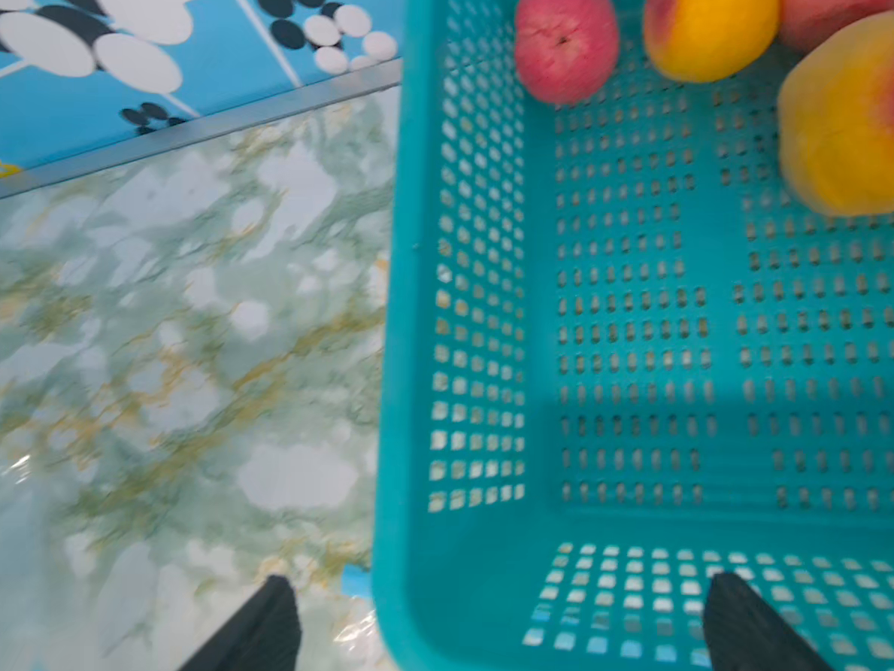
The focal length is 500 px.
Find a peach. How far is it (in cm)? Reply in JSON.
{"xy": [566, 24], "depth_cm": 25.8}
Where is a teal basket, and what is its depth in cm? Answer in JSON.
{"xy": [696, 381], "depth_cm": 25.1}
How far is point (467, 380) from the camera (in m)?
0.215
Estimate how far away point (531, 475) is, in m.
0.253
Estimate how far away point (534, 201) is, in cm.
29.3
